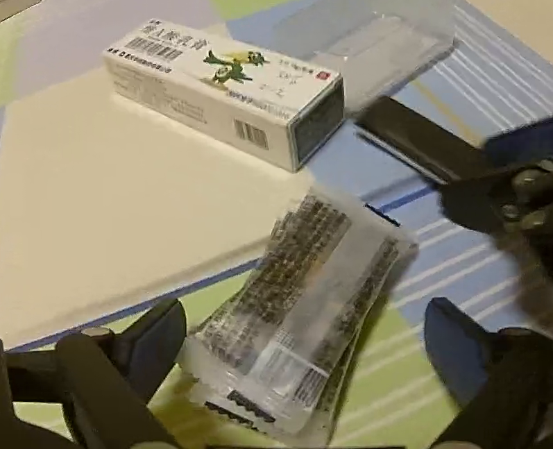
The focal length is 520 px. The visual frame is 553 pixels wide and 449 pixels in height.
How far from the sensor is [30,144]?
0.25 m

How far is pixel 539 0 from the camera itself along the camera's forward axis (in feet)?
0.92

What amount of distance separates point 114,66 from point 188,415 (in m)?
0.18

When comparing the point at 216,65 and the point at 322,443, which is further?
the point at 216,65

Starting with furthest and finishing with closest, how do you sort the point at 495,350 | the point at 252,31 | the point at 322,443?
the point at 252,31
the point at 322,443
the point at 495,350

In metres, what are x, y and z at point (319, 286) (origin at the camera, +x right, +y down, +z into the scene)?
(0.013, 0.019, 0.156)

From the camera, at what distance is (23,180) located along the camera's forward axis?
23.5cm

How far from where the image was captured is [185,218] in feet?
0.67

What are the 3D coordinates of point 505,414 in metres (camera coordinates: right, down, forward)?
(0.034, 0.030, 0.070)

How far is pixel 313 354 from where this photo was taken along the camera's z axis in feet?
0.46

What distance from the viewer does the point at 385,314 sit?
0.551 feet

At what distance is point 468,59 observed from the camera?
0.25 m

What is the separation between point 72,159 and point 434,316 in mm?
186

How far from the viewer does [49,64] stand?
30.2cm

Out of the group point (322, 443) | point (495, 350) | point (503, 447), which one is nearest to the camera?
point (503, 447)

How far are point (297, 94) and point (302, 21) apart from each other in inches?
4.29

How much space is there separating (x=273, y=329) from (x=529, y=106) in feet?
0.54

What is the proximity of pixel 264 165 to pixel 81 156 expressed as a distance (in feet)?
0.30

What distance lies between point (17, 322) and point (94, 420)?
133mm

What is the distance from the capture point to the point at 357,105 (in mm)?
230

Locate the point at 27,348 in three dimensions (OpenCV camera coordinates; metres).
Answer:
(-0.094, 0.048, 0.176)

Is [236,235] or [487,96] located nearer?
[236,235]

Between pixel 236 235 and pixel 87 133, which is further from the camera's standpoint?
pixel 87 133
